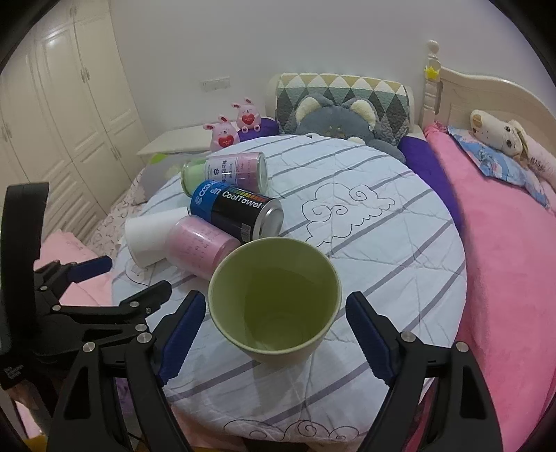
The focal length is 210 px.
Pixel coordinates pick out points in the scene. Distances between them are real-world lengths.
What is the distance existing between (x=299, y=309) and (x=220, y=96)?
1.467m

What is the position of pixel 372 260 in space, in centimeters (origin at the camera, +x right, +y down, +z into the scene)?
(11.3, 2.5, 22.9)

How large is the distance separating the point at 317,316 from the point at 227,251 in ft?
0.356

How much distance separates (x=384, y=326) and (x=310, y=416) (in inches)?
5.06

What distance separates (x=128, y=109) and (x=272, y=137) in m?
1.782

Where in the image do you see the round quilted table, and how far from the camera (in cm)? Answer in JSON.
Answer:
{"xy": [382, 243], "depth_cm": 24.1}

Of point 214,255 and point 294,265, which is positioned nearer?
point 294,265

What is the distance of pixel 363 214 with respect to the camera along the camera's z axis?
27.6cm

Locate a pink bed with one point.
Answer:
[504,243]

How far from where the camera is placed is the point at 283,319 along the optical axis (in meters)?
0.192

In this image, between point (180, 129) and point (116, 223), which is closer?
point (116, 223)

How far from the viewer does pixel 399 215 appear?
0.269 m

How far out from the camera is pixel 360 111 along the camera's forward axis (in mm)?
733

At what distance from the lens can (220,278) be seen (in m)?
0.132

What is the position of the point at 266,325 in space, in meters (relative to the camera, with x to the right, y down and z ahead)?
(-0.007, 0.082, 0.191)

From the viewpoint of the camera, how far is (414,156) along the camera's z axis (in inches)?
25.11

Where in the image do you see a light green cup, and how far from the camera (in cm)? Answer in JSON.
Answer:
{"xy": [275, 299], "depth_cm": 18.0}

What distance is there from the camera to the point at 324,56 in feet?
2.594

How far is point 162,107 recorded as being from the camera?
1339 mm

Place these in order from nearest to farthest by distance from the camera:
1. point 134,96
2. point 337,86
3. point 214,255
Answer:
point 214,255 → point 337,86 → point 134,96
